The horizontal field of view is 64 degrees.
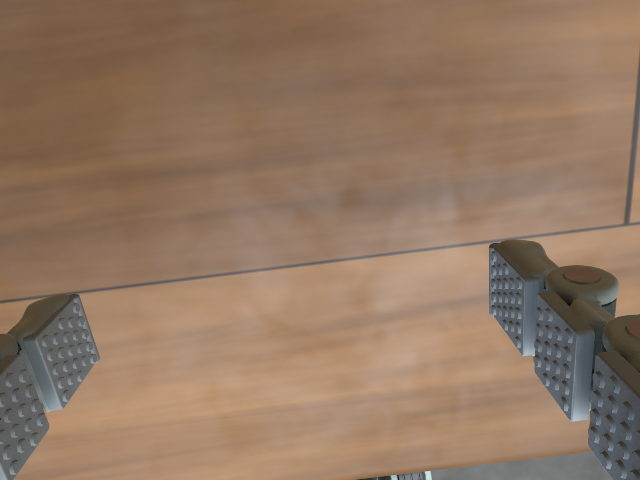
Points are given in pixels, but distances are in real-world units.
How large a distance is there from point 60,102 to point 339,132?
0.350 ft

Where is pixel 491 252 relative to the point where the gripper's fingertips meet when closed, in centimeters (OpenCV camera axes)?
(5.6, -1.5, -0.9)

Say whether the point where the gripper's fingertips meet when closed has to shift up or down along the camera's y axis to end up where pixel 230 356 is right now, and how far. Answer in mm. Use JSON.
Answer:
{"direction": "down", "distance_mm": 35}

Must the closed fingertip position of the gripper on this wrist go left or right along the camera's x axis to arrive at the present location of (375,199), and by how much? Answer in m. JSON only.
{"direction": "right", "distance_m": 0.032}

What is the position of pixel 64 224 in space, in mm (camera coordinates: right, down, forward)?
(-105, -6, 210)

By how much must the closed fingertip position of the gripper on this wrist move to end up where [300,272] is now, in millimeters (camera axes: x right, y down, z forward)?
(1, -4, 72)

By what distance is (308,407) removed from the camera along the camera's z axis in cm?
24.5

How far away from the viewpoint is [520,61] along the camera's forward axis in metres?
0.193

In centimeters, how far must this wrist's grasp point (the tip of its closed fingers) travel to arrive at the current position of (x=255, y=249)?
7.2

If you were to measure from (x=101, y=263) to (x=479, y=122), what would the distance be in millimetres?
166

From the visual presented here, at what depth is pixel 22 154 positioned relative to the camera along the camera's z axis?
7.86 inches

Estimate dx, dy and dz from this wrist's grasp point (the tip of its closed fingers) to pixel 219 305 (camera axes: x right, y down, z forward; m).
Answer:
(-0.035, 0.011, 0.077)

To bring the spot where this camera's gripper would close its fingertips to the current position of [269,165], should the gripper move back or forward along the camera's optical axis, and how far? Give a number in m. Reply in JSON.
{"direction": "forward", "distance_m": 0.056}

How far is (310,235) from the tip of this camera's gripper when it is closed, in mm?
70

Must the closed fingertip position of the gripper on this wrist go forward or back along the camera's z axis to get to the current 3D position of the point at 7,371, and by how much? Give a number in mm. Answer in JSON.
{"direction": "back", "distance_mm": 36}

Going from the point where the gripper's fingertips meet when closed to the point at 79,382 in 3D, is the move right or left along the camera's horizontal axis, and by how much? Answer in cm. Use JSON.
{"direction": "left", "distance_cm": 5.7}

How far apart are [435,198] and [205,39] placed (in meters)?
0.109

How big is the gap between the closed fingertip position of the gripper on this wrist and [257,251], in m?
0.072

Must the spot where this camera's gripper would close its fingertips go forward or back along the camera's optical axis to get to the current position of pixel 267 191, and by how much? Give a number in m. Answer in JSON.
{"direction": "forward", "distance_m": 0.059}

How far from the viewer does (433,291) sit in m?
0.226
